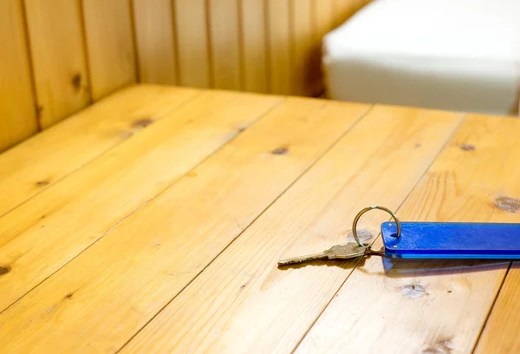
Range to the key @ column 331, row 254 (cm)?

Close to 62.3 centimeters.

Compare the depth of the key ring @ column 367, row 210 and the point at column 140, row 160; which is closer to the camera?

The key ring @ column 367, row 210, by the look of it.

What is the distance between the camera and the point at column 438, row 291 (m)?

About 0.592 meters.

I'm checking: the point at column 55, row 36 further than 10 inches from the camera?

Yes

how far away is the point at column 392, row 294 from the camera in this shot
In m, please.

Depth: 0.591 meters.

